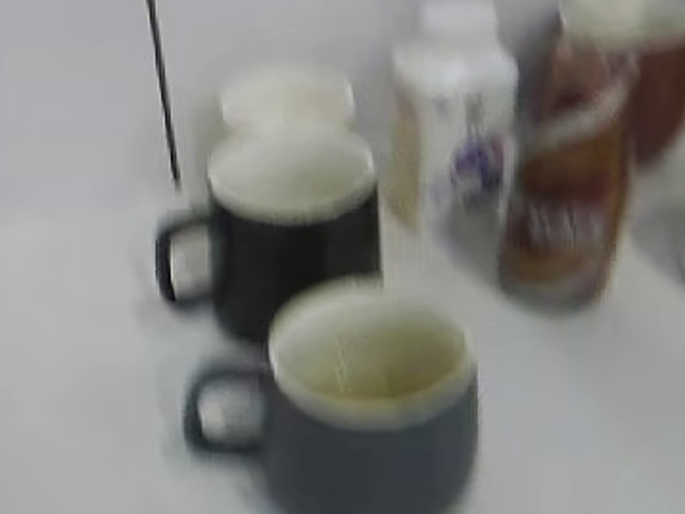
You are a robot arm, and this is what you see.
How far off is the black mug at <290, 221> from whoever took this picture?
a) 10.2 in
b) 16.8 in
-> b)
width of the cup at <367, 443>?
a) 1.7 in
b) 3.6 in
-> b)
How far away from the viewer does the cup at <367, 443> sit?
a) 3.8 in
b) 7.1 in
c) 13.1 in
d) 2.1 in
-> c)
